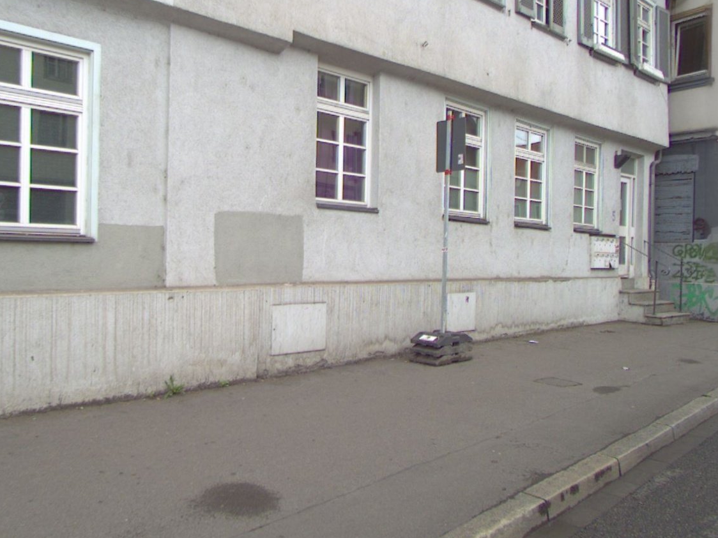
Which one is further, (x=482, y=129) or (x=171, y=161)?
(x=482, y=129)

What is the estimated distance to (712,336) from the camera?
11.4 metres

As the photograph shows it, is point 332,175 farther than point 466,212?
No

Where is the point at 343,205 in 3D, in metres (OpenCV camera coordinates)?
(-0.20, -0.73, 7.54)

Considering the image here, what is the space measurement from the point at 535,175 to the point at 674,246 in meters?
5.83

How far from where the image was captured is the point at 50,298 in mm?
4888

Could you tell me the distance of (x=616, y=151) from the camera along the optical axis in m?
13.3

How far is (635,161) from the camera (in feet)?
48.1

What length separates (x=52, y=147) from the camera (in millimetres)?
5073

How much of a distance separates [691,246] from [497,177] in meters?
7.05

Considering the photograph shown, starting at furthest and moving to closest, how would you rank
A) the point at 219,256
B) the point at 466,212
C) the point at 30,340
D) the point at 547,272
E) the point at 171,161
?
the point at 547,272 → the point at 466,212 → the point at 219,256 → the point at 171,161 → the point at 30,340

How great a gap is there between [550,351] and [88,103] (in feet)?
21.9

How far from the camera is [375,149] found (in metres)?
8.13

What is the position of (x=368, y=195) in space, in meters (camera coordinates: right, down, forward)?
(0.09, -0.90, 8.15)

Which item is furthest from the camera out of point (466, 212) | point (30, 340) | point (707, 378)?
point (466, 212)

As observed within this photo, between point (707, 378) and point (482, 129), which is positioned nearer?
point (707, 378)

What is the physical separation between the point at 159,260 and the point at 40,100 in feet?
5.60

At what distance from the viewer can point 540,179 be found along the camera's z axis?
1138 cm

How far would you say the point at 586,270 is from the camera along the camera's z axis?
12.4 m

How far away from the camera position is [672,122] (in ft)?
49.5

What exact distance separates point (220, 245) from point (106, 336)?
1.51 metres

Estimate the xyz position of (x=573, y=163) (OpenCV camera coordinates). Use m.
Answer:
(3.77, -1.83, 11.99)

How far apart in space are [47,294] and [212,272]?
1740 millimetres
